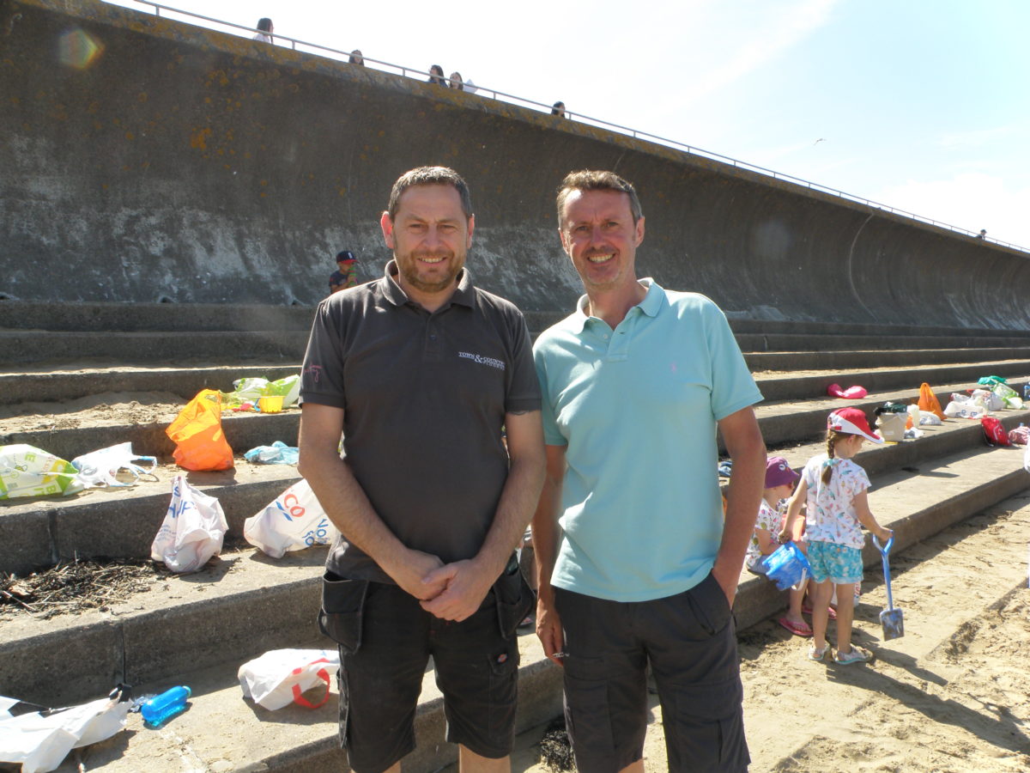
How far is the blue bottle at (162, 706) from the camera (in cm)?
228.6
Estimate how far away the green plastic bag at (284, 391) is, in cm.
472.3
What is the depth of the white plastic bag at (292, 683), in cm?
238.1
